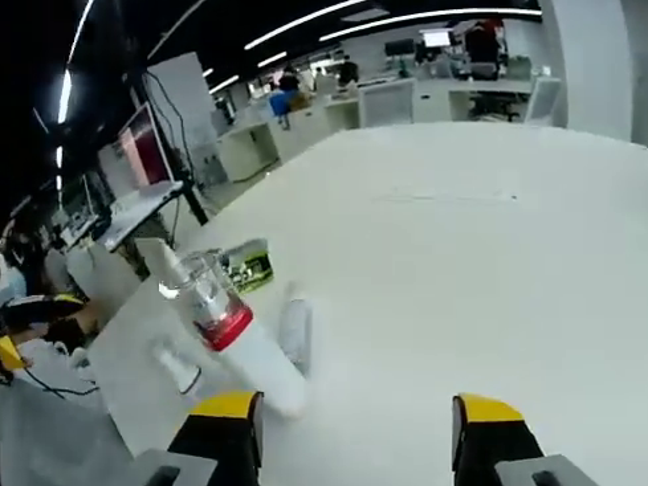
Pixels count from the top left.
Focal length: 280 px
> quick check: the spot at column 547, row 297 or the spot at column 158, row 94 closer to cam?
The spot at column 547, row 297
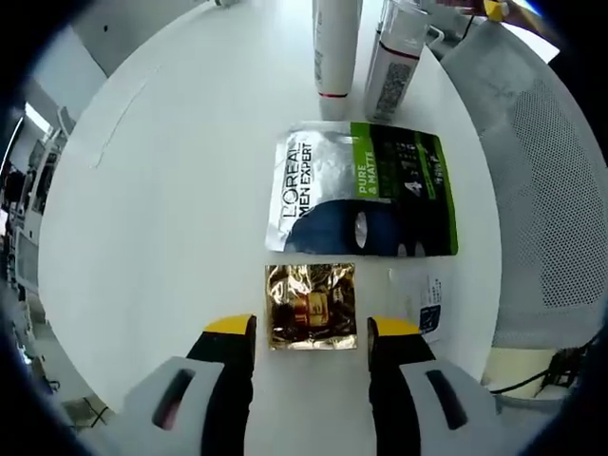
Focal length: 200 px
> quick check: the spot at column 334, row 267 or the spot at column 210, row 161 closer to cam?
The spot at column 334, row 267
